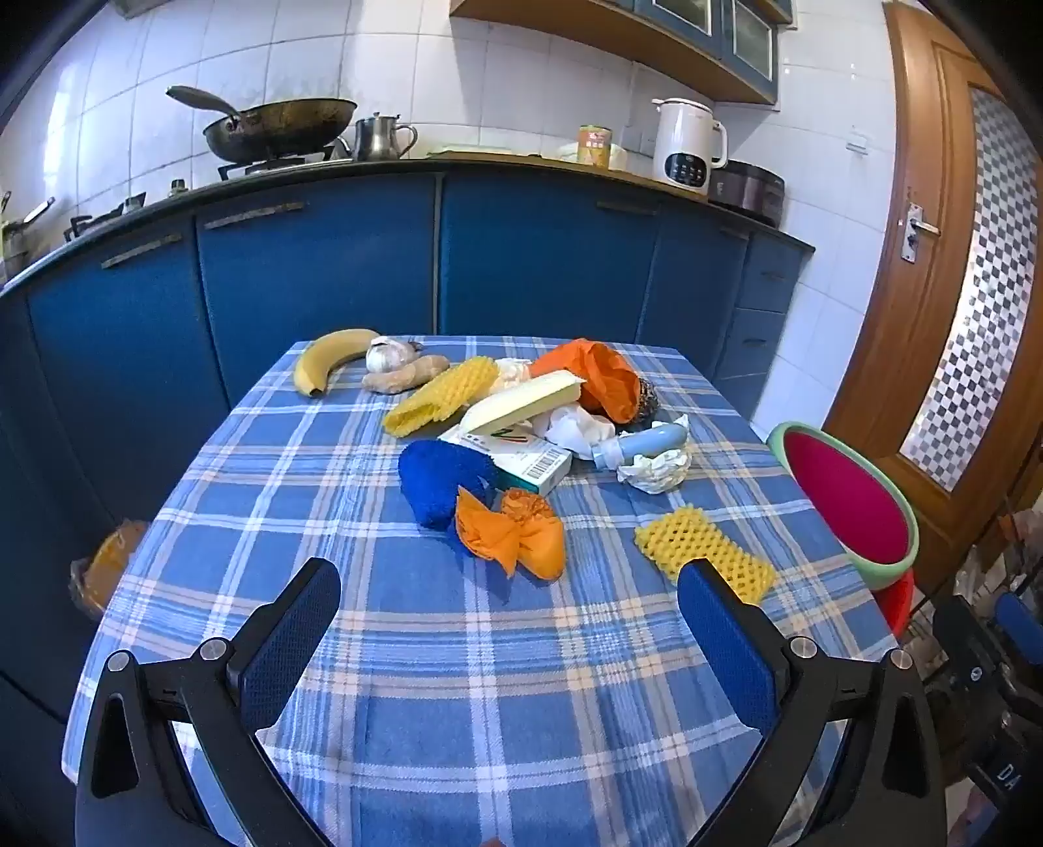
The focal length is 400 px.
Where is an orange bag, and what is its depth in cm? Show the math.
Location: (610, 386)
Edge pixels: (552, 350), (638, 402)
Apparent size = sqrt((638 - 552)^2 + (402 - 350)^2) = 100 px
Real size: about 8.3 cm
Distance from the camera = focal length * real size / apparent size = 400 * 8.3 / 100 = 33.2 cm
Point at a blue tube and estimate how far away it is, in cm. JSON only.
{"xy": [610, 454], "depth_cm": 27.7}
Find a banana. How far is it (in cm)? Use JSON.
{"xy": [345, 345], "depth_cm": 42.7}
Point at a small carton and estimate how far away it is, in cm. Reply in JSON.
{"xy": [530, 462], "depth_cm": 28.2}
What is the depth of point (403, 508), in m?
0.262
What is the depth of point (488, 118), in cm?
85.8
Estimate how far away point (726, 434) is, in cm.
36.8
